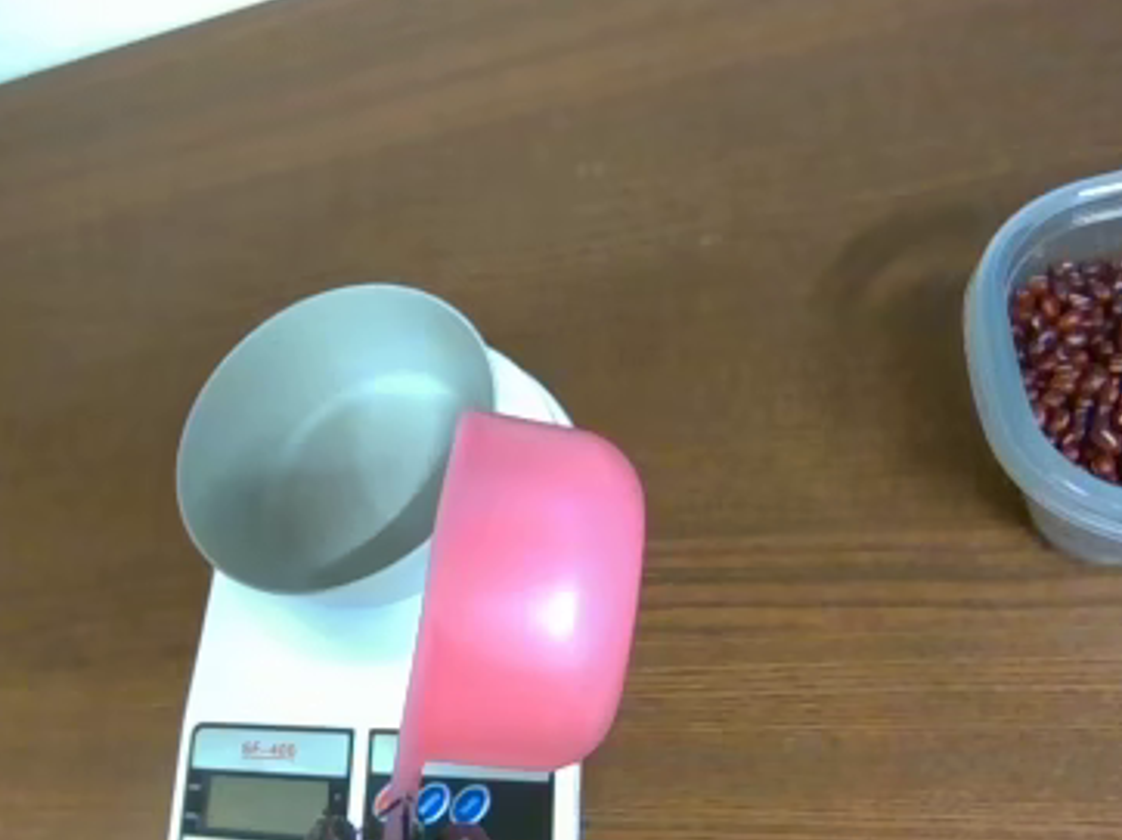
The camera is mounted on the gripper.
(1) Let's figure out how wide the pink scoop is.
Solution: Around 2.3 cm across.
(2) Guess the length of the pink scoop.
Solution: I'd put the pink scoop at 3.8 cm.
(3) Compare the depth of the pink scoop and the scale. Which is farther?
Solution: The scale is the farther one.
